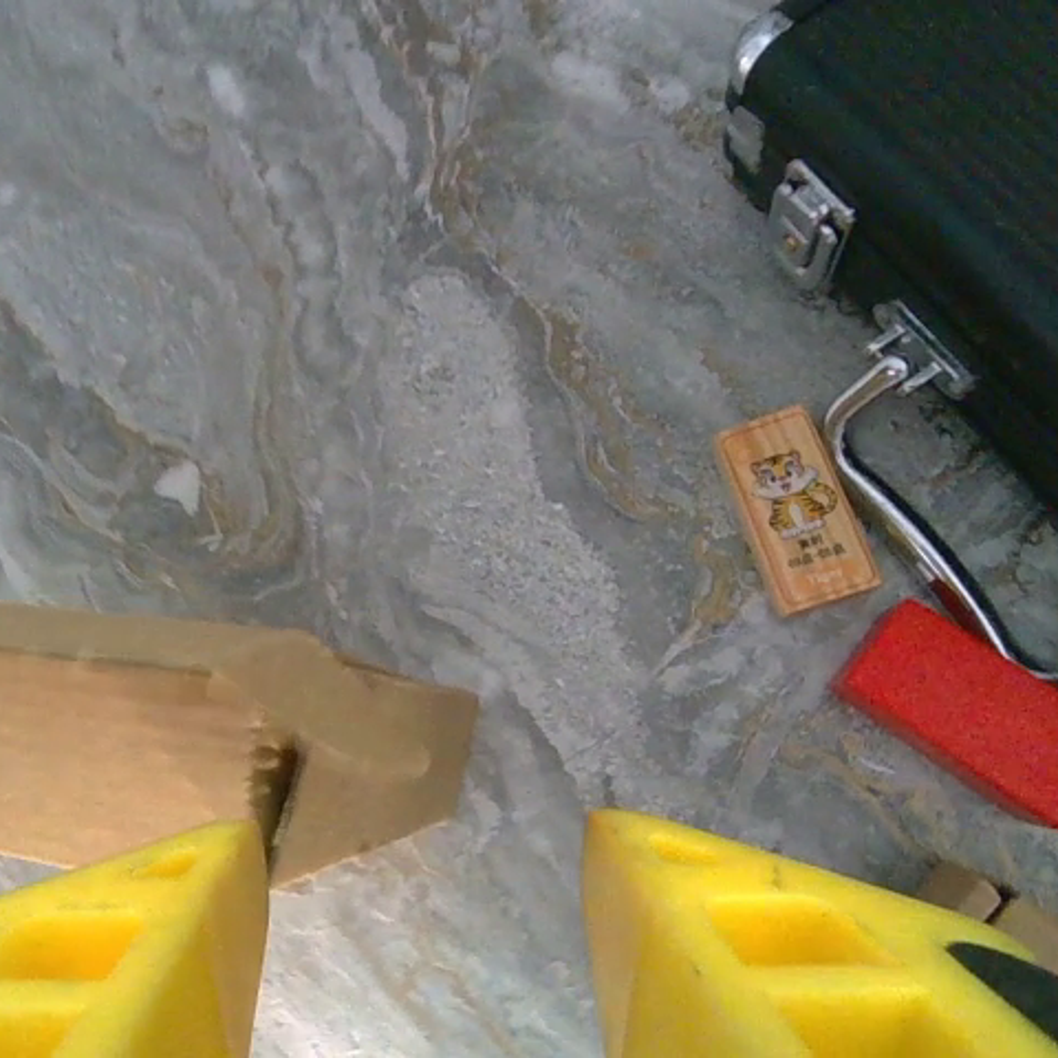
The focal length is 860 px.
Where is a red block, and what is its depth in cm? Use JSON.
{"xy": [1008, 732], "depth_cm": 21.6}
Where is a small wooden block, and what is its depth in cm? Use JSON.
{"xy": [801, 523], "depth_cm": 25.6}
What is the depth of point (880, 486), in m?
0.257
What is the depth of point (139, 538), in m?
0.333
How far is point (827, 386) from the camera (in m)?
0.277
